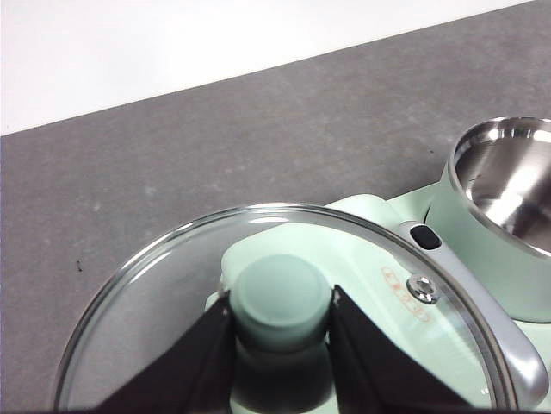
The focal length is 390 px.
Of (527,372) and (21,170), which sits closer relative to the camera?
(527,372)

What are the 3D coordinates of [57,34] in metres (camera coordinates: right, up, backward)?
(-0.284, 0.219, -0.497)

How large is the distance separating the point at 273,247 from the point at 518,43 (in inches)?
29.46

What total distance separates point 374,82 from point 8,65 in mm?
519

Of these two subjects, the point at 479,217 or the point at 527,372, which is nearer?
the point at 527,372

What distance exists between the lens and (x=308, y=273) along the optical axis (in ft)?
0.34

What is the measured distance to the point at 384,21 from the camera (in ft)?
2.33

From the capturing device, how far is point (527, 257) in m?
0.27

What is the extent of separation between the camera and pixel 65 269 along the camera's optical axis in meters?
0.42

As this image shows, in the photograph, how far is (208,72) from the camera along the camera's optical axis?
0.63 metres

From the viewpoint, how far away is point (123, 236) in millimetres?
444

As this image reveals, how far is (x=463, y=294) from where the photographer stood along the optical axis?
163 millimetres

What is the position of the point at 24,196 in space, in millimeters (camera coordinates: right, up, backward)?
(-318, 14, -486)

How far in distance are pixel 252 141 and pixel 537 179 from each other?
13.43 inches

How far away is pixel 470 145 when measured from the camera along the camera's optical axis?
0.34 meters

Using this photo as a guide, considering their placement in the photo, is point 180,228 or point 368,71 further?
point 368,71

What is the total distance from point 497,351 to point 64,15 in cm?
56.7

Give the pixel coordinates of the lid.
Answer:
(154, 292)
